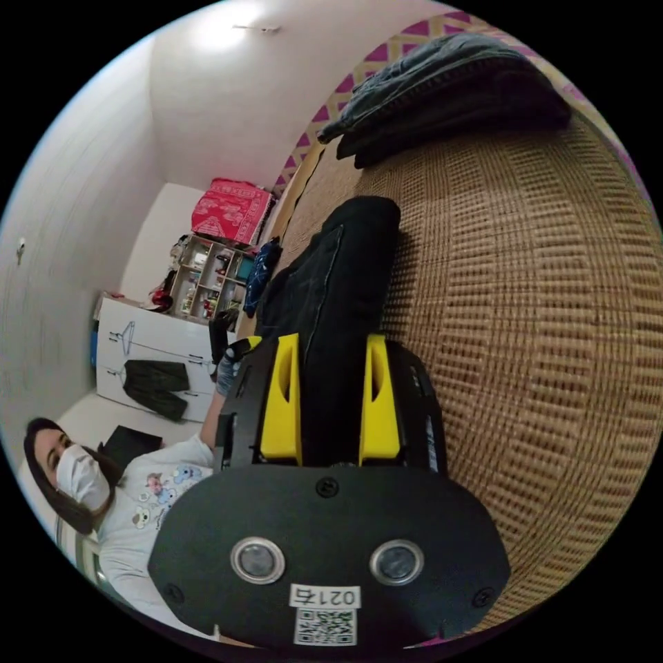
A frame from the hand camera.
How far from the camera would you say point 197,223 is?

Point 197,223 sits about 83.1 inches away.

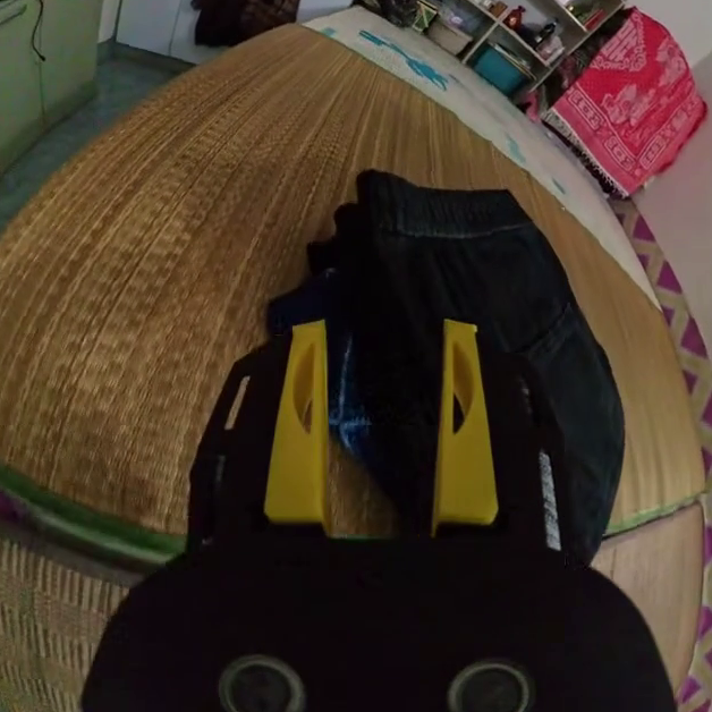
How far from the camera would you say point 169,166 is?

Point 169,166 sits about 10.1 inches away.

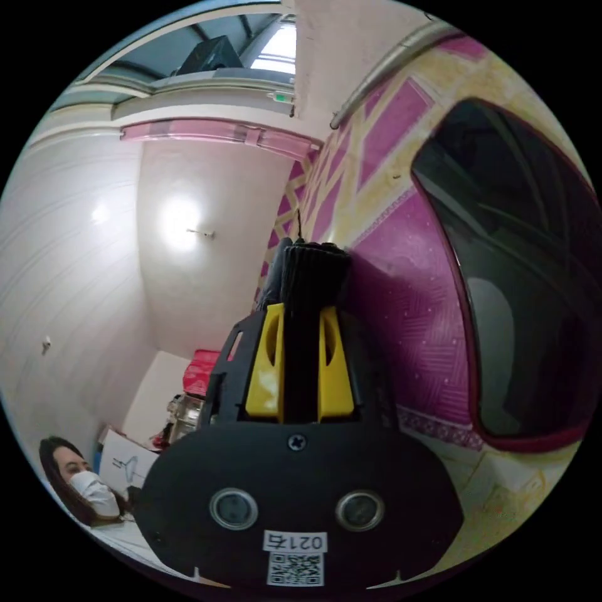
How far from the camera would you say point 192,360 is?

Point 192,360 sits about 118.4 inches away.

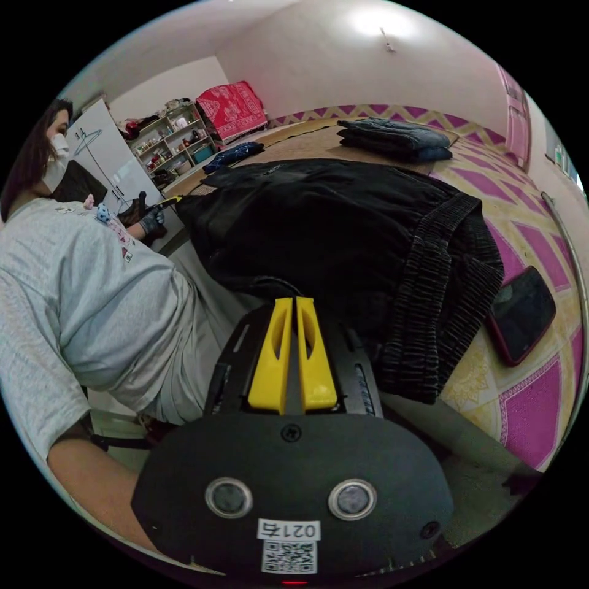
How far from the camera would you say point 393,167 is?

Point 393,167 sits about 12.1 inches away.

